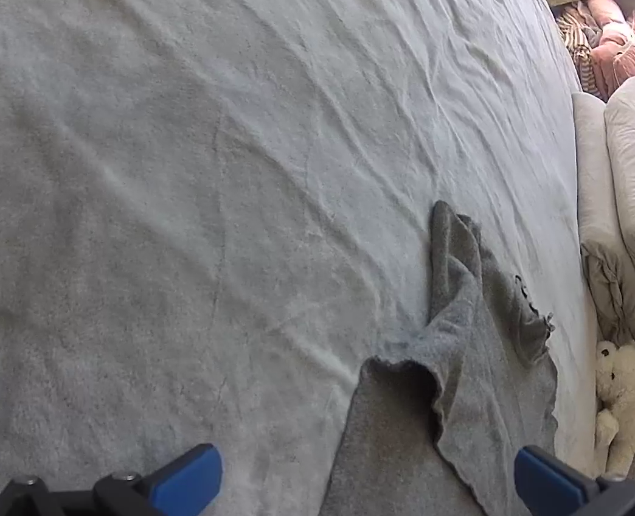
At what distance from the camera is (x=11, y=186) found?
111 millimetres

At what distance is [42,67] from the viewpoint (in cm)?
12.0

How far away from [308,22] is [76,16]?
0.132 meters

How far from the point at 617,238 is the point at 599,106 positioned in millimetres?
464

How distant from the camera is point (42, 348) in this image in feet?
0.368

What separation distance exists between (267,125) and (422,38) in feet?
0.735

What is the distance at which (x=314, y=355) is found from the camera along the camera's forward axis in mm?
194

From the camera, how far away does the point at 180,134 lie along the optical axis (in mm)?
160

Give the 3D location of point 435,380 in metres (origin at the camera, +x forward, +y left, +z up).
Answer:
(0.258, -0.070, -0.072)

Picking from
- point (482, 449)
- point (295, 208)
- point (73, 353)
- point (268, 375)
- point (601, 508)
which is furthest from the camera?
point (482, 449)

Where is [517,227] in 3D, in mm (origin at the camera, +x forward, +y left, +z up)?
(452, -211, 38)

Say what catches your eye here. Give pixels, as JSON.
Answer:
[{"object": "sweater", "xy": [469, 375]}]

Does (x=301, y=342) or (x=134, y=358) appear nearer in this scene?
(x=134, y=358)

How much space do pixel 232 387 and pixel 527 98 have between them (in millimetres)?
634

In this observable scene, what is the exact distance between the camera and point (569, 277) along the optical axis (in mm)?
630

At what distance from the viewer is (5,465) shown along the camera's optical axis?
3.73 inches

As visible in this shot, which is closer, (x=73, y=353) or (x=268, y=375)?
(x=73, y=353)

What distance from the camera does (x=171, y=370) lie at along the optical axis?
14.2cm
